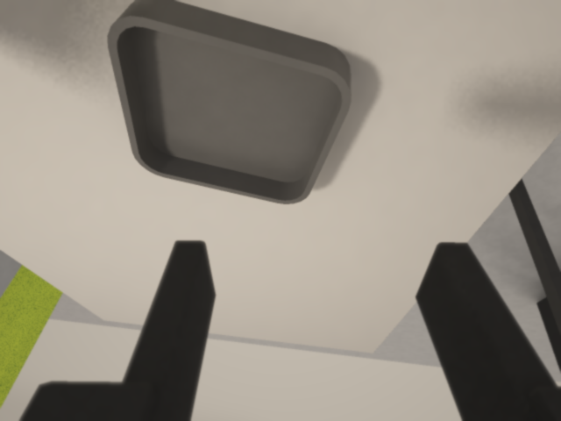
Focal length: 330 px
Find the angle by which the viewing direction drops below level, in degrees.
36°

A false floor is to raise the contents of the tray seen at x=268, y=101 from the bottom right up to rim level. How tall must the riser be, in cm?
2 cm

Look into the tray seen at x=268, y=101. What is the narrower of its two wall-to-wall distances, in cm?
12 cm

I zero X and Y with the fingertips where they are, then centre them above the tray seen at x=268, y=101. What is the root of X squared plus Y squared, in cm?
9 cm

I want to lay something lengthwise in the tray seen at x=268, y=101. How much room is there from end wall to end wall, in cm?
13 cm

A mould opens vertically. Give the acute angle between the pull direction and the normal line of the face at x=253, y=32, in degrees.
90°

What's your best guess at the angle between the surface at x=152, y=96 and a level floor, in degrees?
0°

